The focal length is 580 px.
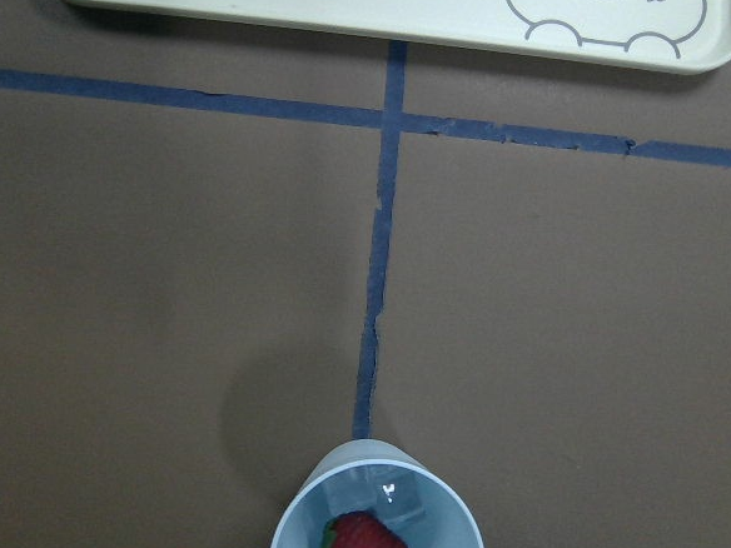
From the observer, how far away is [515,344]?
0.980ft

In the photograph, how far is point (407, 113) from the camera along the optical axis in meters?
0.302

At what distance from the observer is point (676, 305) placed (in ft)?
1.003

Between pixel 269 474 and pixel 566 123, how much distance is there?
0.774 feet

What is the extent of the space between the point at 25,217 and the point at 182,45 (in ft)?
0.383

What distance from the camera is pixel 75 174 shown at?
28.9 centimetres

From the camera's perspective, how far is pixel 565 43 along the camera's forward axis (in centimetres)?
31.0

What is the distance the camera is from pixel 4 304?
0.927 ft

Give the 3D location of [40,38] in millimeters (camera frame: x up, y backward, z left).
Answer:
(120, -292, 166)

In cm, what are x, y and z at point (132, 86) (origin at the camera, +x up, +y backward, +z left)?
(9.5, -29.4, 11.9)

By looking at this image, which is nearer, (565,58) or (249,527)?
(249,527)

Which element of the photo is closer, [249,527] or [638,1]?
[249,527]

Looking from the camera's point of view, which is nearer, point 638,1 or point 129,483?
point 129,483

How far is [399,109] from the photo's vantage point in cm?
30.2

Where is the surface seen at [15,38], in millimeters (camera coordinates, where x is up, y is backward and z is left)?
(120, -291, 178)

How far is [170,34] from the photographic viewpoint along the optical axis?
297mm

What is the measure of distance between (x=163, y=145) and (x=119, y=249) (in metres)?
0.057

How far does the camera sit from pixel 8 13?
0.292 m

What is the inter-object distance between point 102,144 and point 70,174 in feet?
0.071

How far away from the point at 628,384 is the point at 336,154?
0.628 ft

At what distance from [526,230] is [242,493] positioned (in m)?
0.194
